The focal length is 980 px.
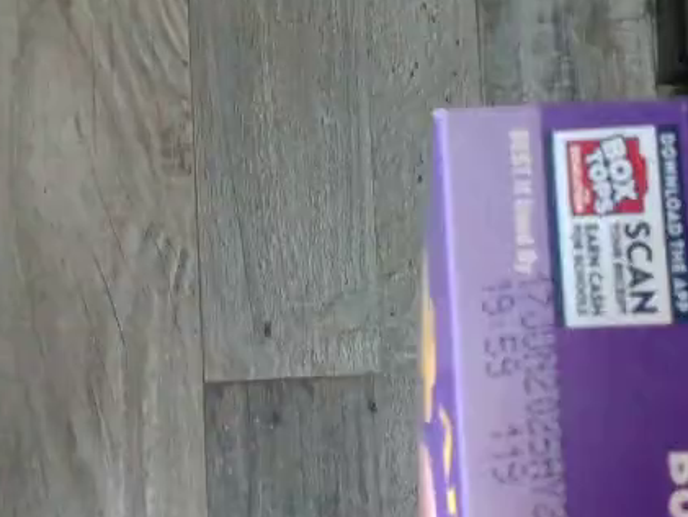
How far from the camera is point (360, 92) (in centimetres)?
48.2

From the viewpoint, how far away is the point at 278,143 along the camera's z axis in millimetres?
480

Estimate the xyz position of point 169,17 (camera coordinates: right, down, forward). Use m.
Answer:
(-0.085, -0.116, 0.489)

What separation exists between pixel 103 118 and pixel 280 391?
157mm

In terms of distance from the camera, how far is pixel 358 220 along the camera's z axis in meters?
0.475

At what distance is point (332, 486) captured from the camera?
46.0 cm

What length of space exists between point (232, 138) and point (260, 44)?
0.048 metres

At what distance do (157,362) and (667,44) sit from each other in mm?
285

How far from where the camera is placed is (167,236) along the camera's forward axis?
1.564 feet

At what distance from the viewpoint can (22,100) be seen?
48.6 cm

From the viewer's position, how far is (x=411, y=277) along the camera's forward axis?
1.545 feet

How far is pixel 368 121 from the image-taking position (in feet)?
1.577

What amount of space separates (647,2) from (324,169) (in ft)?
0.586

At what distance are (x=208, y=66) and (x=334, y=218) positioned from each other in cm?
9.6

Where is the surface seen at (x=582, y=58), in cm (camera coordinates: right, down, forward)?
(11.7, -9.7, 48.3)

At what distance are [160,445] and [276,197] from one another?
130 millimetres

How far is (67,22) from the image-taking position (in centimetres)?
49.0

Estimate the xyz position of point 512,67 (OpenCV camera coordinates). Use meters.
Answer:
(0.082, -0.093, 0.483)
